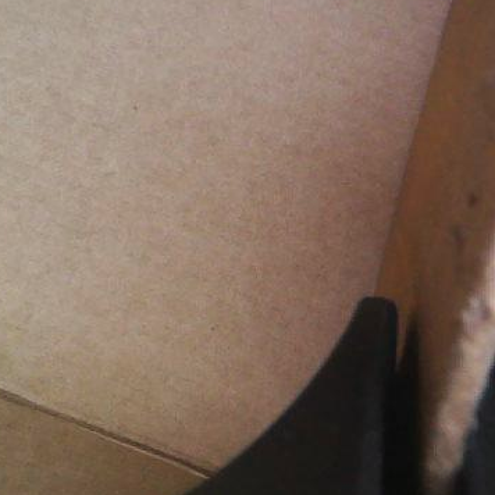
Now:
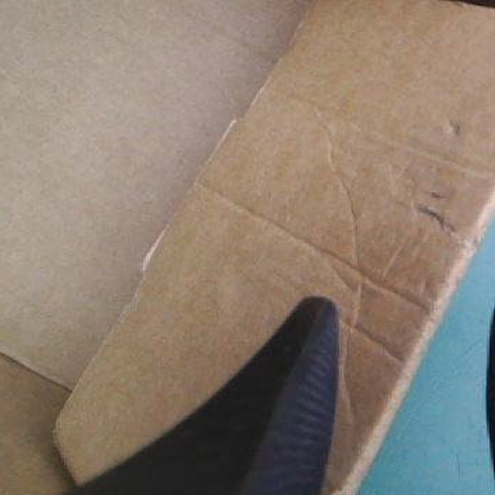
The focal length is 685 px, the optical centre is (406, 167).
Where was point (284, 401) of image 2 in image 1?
on the gripper
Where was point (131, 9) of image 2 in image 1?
out of view
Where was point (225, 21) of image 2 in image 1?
out of view
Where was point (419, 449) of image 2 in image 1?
out of view
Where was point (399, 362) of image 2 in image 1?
moved
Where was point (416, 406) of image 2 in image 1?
out of view
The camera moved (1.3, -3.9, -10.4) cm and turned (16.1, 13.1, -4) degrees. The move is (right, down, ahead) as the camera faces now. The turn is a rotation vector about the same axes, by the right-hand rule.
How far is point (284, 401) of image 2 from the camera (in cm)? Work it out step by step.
Match in image 1: it moves with the camera, so can't triangulate
Estimated depth ≈ 8.4 cm
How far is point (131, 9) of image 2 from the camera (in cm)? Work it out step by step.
Match in image 1: out of view, so can't triangulate
Estimated depth ≈ 27.2 cm
